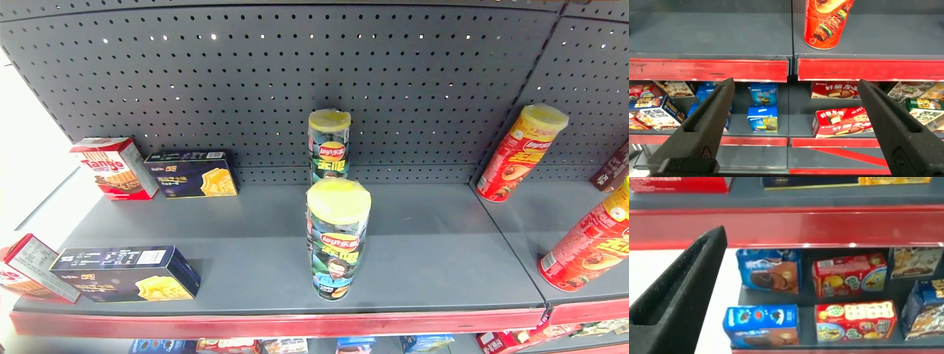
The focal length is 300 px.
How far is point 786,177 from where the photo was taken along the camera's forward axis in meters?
0.261

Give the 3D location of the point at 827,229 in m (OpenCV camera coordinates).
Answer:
(0.039, -0.034, 0.270)

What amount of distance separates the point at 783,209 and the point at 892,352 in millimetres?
405

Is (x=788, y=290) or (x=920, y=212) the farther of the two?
(x=788, y=290)

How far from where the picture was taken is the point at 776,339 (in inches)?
21.94

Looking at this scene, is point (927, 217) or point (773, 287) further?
point (773, 287)

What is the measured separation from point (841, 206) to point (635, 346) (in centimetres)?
21.4

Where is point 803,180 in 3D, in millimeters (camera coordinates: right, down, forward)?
(16, -76, 262)

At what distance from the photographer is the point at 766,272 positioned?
2.013 ft

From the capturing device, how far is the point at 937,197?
0.245m

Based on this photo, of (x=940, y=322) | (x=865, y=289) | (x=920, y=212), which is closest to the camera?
(x=920, y=212)

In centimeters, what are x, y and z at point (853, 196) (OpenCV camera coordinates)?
(5.9, -6.1, 25.3)

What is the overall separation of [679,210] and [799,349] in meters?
0.380

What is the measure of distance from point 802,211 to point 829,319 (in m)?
0.301

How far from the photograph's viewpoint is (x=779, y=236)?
0.914ft

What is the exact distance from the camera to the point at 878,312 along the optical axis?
1.681 feet

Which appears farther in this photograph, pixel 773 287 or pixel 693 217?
pixel 773 287

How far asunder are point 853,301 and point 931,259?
0.179 m

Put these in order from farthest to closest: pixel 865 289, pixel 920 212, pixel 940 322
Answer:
pixel 865 289, pixel 940 322, pixel 920 212

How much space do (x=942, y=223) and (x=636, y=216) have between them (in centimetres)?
27.7

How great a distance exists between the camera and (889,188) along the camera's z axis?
0.256 metres

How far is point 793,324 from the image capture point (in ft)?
1.714

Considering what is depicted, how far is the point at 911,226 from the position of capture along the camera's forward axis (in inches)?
10.16
